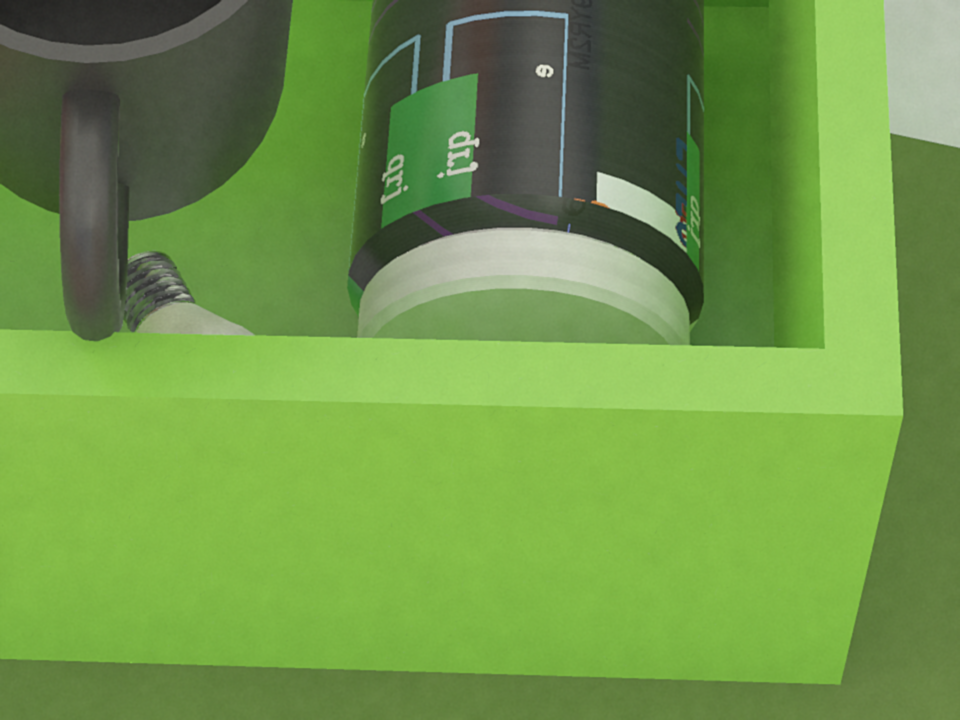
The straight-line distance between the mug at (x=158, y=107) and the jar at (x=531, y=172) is 10.1 cm.
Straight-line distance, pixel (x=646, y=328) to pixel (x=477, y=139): 5.4 cm.
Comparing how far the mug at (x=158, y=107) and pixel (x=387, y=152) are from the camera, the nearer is the mug at (x=158, y=107).
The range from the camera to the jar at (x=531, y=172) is 51.3 cm.
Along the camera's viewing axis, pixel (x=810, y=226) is 48.4 cm out.
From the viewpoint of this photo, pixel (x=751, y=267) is 59.3 cm away.
